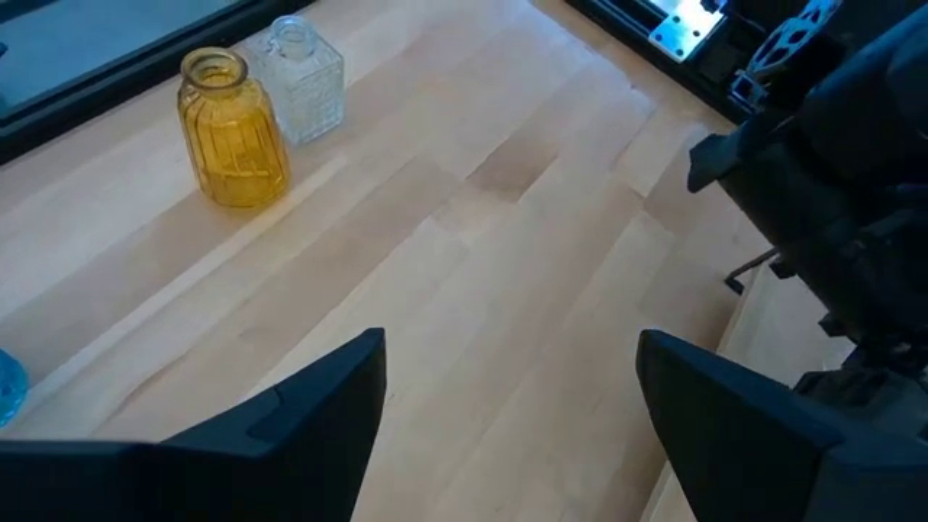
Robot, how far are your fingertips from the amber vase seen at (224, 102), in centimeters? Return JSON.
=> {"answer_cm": 26.5}
